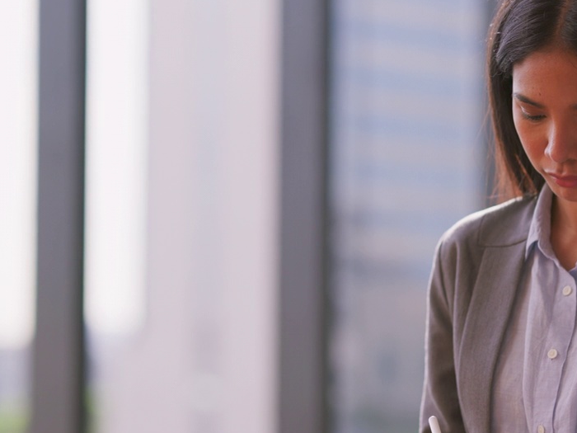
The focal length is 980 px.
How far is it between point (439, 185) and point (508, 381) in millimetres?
2326

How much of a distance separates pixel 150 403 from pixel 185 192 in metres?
1.09

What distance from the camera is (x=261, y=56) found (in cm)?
390

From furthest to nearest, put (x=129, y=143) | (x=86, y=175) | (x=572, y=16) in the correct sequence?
(x=129, y=143), (x=86, y=175), (x=572, y=16)

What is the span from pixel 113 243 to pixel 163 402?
1172 mm

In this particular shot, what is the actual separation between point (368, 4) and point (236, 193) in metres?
0.93

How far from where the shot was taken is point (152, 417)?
483 centimetres

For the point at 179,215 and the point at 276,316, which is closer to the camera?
the point at 276,316

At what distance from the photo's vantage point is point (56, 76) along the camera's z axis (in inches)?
128

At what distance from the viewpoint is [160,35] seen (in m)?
4.35

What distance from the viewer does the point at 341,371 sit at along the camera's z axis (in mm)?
3625

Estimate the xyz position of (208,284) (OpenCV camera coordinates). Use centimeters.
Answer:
(-36, 31, 449)

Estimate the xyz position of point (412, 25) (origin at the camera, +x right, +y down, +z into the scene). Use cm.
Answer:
(49, -75, 384)

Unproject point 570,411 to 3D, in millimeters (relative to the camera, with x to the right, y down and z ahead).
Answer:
(379, 262, 1289)

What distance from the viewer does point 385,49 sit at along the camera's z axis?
383 cm

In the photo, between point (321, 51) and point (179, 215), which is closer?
point (321, 51)

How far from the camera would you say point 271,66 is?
3663 mm

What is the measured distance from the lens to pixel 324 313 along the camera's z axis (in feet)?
11.4

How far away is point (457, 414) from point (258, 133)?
244 cm

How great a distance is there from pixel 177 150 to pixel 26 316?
1.35 metres

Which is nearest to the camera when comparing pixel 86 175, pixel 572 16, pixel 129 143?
pixel 572 16

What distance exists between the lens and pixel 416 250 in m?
3.74

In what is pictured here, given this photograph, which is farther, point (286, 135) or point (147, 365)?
point (147, 365)
